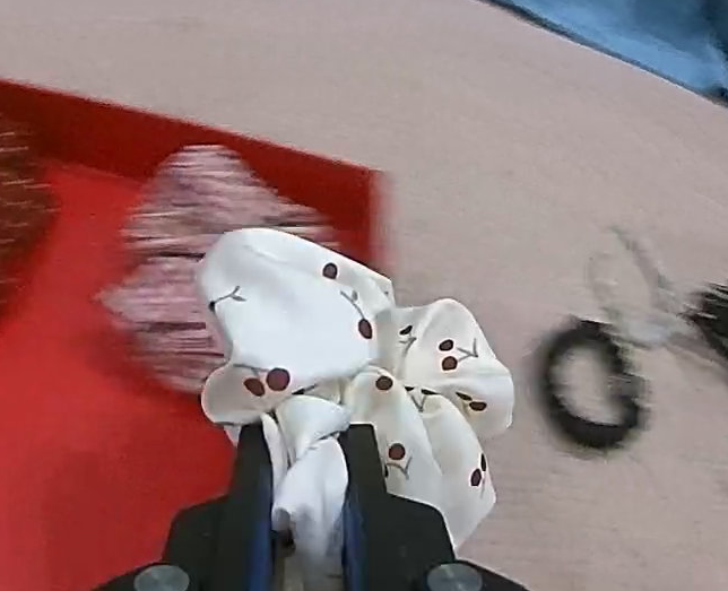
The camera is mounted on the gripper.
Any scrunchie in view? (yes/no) Yes.
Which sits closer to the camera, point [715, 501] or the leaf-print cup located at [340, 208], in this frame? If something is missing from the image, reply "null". null
